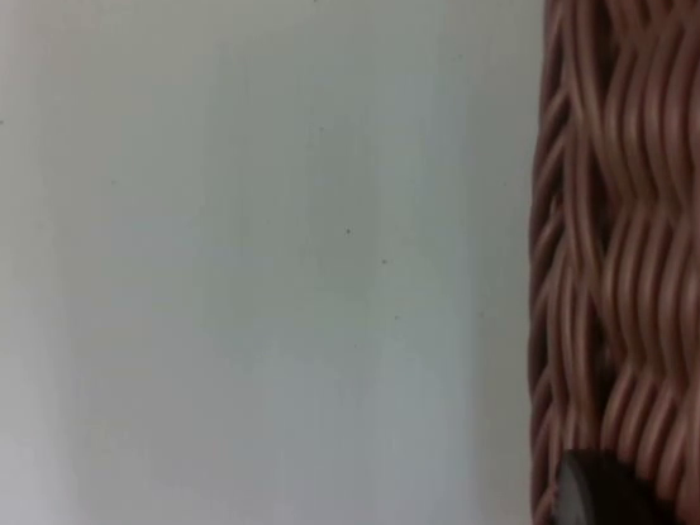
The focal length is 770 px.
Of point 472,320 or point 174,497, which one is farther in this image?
point 472,320

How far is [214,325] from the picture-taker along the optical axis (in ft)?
0.71

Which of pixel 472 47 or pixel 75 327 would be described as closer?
pixel 75 327

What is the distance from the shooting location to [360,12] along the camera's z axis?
0.23m

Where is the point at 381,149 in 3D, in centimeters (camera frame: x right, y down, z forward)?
(0.9, -3.4, 23.3)

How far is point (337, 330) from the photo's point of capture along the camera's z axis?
0.23 metres

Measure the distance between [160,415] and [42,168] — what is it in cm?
7.2

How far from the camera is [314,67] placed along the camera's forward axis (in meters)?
0.22

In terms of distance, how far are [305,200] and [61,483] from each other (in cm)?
10.1

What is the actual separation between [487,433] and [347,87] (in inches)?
4.91

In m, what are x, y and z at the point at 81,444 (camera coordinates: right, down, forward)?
(-0.071, 0.048, 0.203)

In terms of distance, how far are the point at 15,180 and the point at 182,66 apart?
52 millimetres

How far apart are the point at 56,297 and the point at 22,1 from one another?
72 millimetres

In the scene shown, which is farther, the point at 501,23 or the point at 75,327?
the point at 501,23

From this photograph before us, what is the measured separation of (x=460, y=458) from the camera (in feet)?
0.85

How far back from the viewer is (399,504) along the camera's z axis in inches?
9.87

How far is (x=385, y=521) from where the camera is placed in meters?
0.25

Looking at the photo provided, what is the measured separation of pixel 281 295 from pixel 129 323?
4.4 cm

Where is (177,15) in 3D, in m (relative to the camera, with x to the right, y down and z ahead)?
(-0.045, -0.064, 0.205)

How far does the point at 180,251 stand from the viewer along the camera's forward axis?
0.690 feet

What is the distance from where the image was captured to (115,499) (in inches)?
8.21
